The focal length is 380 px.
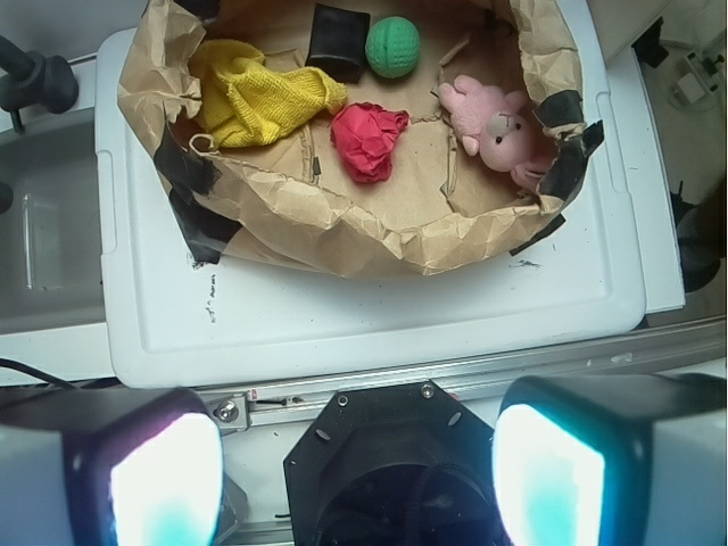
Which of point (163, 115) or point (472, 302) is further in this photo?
point (472, 302)

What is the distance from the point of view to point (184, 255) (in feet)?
0.971

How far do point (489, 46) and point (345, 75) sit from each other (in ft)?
0.384

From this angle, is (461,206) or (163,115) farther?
(461,206)

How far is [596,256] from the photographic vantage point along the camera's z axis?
292 millimetres

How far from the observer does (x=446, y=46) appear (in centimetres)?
29.6

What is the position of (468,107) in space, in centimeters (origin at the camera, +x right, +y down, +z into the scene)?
(8.7, -12.1, 26.2)

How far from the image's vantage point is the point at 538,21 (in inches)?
7.35

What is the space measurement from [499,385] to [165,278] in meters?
0.275

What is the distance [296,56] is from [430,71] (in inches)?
4.30

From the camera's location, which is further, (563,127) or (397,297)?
(397,297)

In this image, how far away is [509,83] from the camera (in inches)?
10.61

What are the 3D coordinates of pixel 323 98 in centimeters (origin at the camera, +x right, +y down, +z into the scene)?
(-1.7, -13.5, 27.7)

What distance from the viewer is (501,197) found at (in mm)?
284

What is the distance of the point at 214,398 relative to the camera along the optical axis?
0.944 ft

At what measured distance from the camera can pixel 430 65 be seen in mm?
297

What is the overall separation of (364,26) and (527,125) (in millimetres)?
149

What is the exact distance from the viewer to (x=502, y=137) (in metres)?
0.242

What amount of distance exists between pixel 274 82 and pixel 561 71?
182mm

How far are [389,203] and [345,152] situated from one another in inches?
2.23

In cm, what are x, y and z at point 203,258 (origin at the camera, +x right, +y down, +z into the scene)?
(-11.2, -1.6, 29.4)
